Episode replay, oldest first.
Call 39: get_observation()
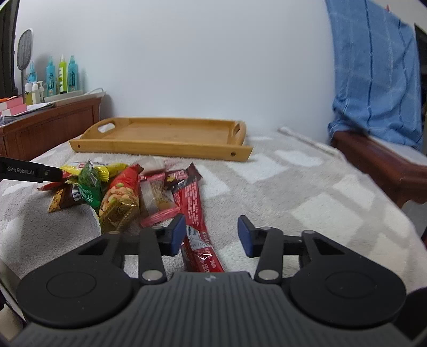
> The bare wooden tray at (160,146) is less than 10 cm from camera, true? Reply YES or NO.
NO
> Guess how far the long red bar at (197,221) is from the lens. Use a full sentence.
In this image, the depth of the long red bar at (197,221) is roughly 19.3 cm.
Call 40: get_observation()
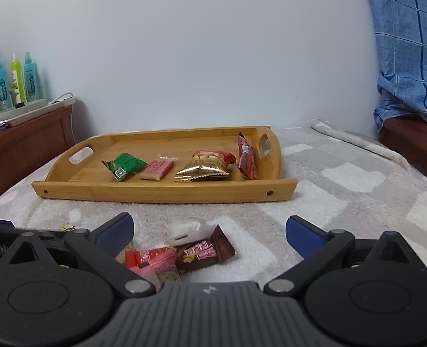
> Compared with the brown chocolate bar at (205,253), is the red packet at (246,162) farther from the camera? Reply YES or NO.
YES
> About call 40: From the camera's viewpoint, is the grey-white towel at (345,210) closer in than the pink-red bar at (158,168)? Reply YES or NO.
YES
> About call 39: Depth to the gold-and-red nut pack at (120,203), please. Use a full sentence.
The gold-and-red nut pack at (120,203) is at a depth of 17.0 cm.
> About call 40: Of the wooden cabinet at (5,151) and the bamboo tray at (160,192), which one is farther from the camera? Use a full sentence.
Between the bamboo tray at (160,192) and the wooden cabinet at (5,151), the greater distance from the camera belongs to the wooden cabinet.
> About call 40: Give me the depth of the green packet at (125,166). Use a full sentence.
The camera is separated from the green packet at (125,166) by 34.5 cm.
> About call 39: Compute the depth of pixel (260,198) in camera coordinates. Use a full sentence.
From the lens, pixel (260,198) is about 24.6 cm away.
